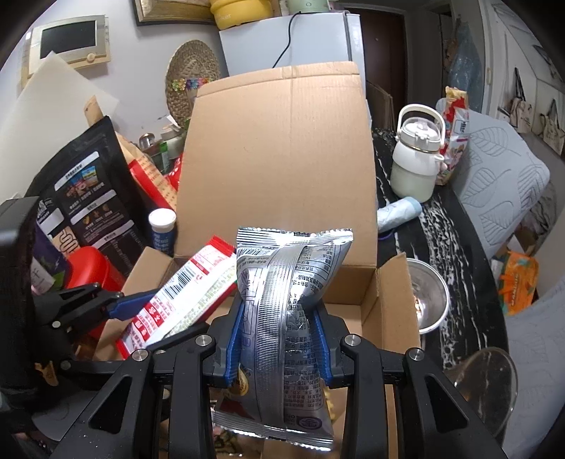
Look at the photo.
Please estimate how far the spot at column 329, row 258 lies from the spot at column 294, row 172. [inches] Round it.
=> ~6 inches
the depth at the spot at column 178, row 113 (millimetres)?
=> Approximately 371 millimetres.
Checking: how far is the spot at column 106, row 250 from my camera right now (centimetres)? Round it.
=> Approximately 23 centimetres.
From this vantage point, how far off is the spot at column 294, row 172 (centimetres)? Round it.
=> Maybe 21 centimetres.
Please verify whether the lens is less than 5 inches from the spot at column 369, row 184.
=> No
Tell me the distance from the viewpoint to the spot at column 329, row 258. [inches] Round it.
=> The spot at column 329, row 258 sits about 4 inches away.
